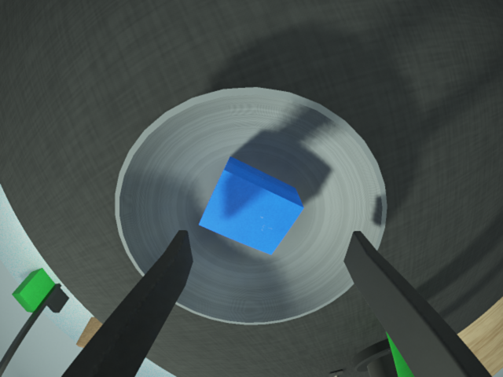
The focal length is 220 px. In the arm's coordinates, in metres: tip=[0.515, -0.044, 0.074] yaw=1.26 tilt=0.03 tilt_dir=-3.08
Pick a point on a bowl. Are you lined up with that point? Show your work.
Bowl: at (277, 148)
Spot straight below the gripper: (270, 231)
Error right in the image ≈ 0.003 m
Error up in the image ≈ 0.039 m
Image right, in the arm's axes = (cos(yaw), sin(yaw)) = (cos(1.26), sin(1.26)) = (0.306, 0.952)
Image up, in the arm's axes = (-sin(yaw), cos(yaw)) = (-0.952, 0.306)
Move = error right · image right + error up · image up = 0.003 · (0.306, 0.952) + 0.039 · (-0.952, 0.306) = (-0.036, 0.015) m
New position = tip + move = (0.515, -0.044) + (-0.036, 0.015) = (0.479, -0.029) m
Length of the move = √((-0.036)² + 0.015²) = 0.039 m
Lined up (within 0.02 m)? 0.039 ≥ 0.02, so no
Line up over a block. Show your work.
Block: at (251, 206)
Spot straight below the gripper: (270, 231)
Error right in the image ≈ -0.010 m
Error up in the image ≈ 0.015 m
Image right, in the arm's axes = (cos(yaw), sin(yaw)) = (cos(1.26), sin(1.26)) = (0.306, 0.952)
Image up, in the arm's axes = (-sin(yaw), cos(yaw)) = (-0.952, 0.306)
Move = error right · image right + error up · image up = -0.010 · (0.306, 0.952) + 0.015 · (-0.952, 0.306) = (-0.017, -0.005) m
New position = tip + move = (0.515, -0.044) + (-0.017, -0.005) = (0.498, -0.049) m
Length of the move = √((-0.017)² + (-0.005)²) = 0.018 m
Lined up to begin with (within 0.02 m)? 0.018 < 0.02, so yes
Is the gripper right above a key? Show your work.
Key: at (335, 373)
Spot straight below the gripper: (270, 231)
Error right in the image ≈ 0.143 m
Error up in the image ≈ -0.338 m
Image right, in the arm's axes = (cos(yaw), sin(yaw)) = (cos(1.26), sin(1.26)) = (0.306, 0.952)
Image up, in the arm's axes = (-sin(yaw), cos(yaw)) = (-0.952, 0.306)
Move = error right · image right + error up · image up = 0.143 · (0.306, 0.952) + (-0.338) · (-0.952, 0.306) = (0.366, 0.033) m
New position = tip + move = (0.515, -0.044) + (0.366, 0.033) = (0.881, -0.011) m
Length of the move = √(0.366² + 0.033²) = 0.367 m
Lined up (within 0.02 m)? 0.367 ≥ 0.02, so no
